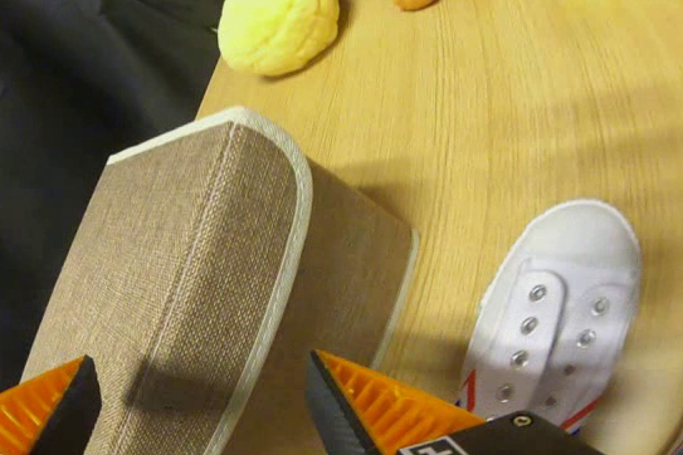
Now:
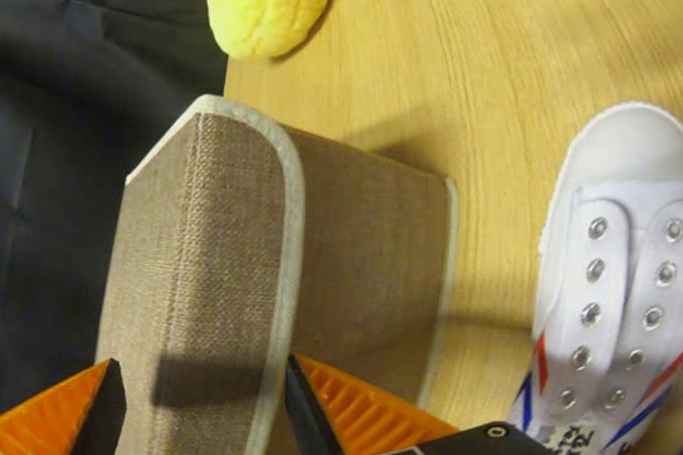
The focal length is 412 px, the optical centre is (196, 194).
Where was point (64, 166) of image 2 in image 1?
[23, 129]
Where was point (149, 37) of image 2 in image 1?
[143, 22]
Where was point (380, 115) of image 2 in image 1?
[360, 156]
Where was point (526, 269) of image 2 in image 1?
[462, 318]
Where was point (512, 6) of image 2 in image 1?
[512, 91]
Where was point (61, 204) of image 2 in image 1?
[9, 166]
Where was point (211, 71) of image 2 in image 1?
[194, 71]
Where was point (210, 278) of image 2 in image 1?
[214, 276]
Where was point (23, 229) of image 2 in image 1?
out of view
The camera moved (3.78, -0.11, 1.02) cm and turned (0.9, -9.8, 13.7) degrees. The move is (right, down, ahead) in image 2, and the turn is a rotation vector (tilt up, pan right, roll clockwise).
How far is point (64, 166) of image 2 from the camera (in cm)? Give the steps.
Same point in image 1: (23, 129)
Lens distortion: too large to triangulate
Depth ~ 92.0 cm
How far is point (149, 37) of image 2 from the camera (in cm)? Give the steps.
Same point in image 1: (143, 22)
Lens distortion: too large to triangulate
Depth ~ 99.6 cm
